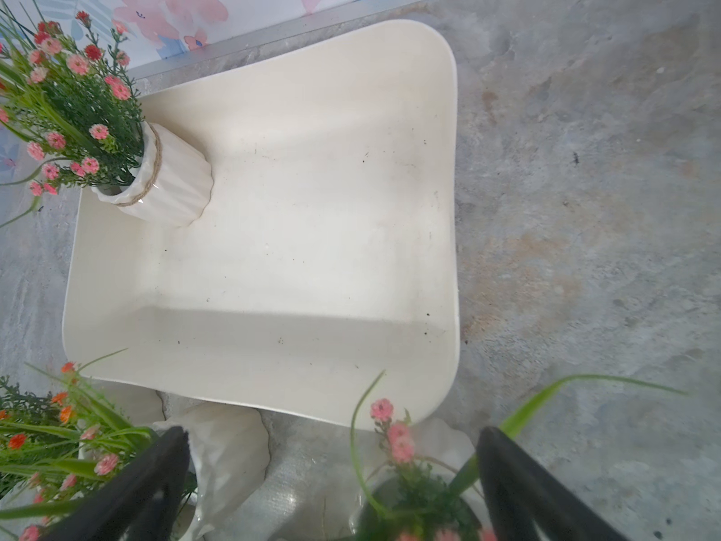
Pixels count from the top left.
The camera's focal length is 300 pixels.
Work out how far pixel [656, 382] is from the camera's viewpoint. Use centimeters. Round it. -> It's roughly 21 centimeters from the lens.
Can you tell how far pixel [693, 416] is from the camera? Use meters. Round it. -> The camera is 0.21 meters from pixel [693, 416].
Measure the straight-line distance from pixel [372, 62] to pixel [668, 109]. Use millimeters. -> Somewhere around 212 millimeters.
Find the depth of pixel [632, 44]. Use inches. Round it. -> 10 inches or so.
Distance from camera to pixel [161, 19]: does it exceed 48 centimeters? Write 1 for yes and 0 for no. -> 0
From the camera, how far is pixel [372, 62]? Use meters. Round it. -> Depth: 0.23 meters.
